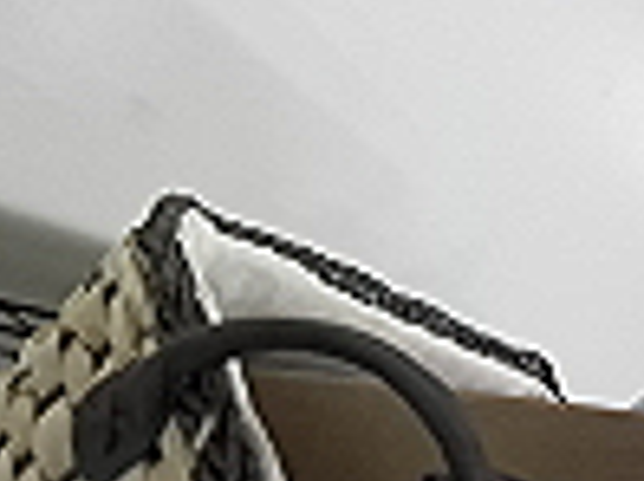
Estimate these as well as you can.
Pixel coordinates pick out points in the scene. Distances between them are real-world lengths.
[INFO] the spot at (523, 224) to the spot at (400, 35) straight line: 34 centimetres
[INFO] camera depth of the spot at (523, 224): 66 centimetres
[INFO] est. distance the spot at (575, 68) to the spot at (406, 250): 23 centimetres
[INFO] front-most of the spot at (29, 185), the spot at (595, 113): The spot at (29, 185)
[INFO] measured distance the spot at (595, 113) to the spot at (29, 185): 51 centimetres
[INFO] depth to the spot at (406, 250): 59 centimetres
